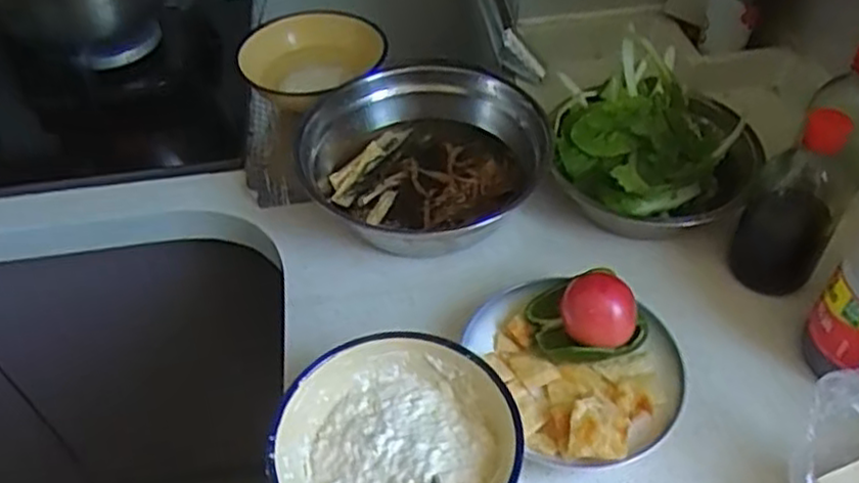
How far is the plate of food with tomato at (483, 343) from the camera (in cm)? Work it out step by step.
Edges: (460, 344), (679, 344)
Real span ≈ 17.6 cm
Span in pixels = 679 − 460 = 219 px
Focal length ≈ 730 px
Distance from the camera = focal length × real span ÷ span in pixels = 730 × 17.6 ÷ 219 = 58.7 cm
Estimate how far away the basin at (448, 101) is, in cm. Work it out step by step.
Edges: (296, 159), (548, 159)
Real span ≈ 25.6 cm
Span in pixels = 548 − 296 = 252 px
Distance from the camera = focal length × real span ÷ span in pixels = 730 × 25.6 ÷ 252 = 74.2 cm
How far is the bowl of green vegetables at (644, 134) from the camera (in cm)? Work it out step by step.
Edges: (561, 72), (708, 224)
Real span ≈ 20.9 cm
Span in pixels = √((708 − 561)² + (224 − 72)²) = 211 px
Distance from the camera = focal length × real span ÷ span in pixels = 730 × 20.9 ÷ 211 = 72.3 cm
